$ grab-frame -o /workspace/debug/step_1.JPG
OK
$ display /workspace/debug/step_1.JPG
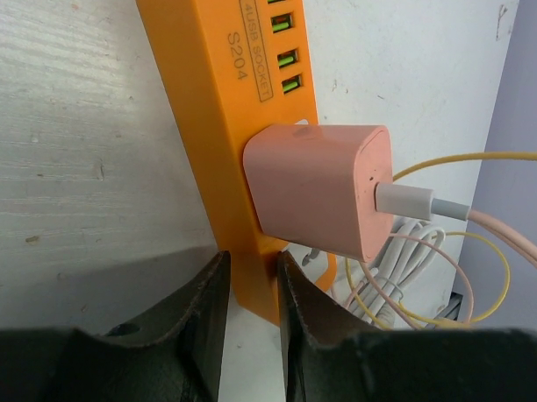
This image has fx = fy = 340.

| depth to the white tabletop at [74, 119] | 10.7 centimeters |
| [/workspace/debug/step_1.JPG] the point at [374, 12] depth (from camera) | 22.1 centimeters |
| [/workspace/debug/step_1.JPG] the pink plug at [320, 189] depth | 10.3 centimeters |
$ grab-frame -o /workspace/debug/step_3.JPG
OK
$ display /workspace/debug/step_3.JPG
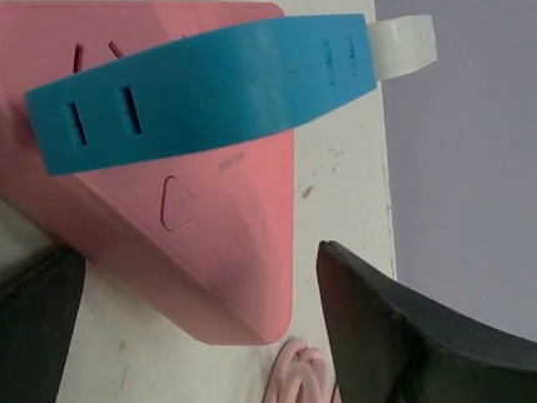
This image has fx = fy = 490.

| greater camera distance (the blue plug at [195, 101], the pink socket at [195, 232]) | The pink socket |
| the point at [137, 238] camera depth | 11.5 centimeters |
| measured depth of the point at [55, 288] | 12.2 centimeters |
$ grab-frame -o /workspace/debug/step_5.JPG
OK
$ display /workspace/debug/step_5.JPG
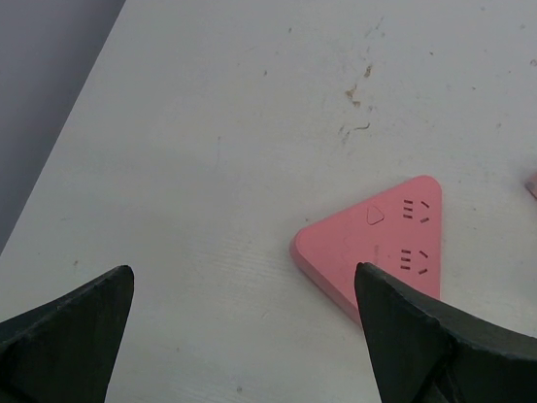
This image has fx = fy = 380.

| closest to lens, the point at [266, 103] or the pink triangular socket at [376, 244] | The pink triangular socket at [376, 244] |
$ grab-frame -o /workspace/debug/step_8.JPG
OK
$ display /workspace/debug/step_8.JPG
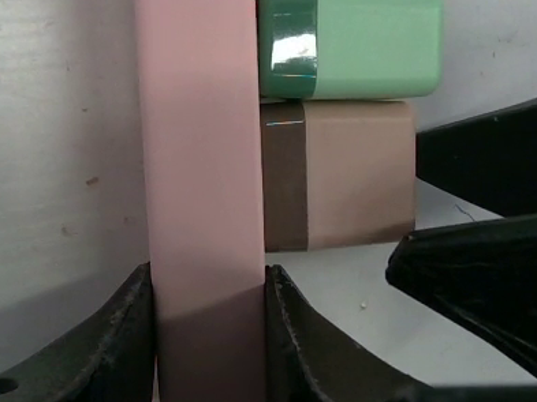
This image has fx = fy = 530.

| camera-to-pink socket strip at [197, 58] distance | 11.6 centimeters |
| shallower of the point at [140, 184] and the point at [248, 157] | The point at [248, 157] |
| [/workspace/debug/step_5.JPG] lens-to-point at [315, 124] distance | 38.0 centimeters |
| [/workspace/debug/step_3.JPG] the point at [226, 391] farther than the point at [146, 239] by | 12.0 centimeters |
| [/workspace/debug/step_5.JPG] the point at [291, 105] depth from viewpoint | 39.1 centimeters |
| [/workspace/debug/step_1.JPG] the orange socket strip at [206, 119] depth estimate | 11.8 centimeters |
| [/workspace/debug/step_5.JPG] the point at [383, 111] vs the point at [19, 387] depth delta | 30.2 centimeters |
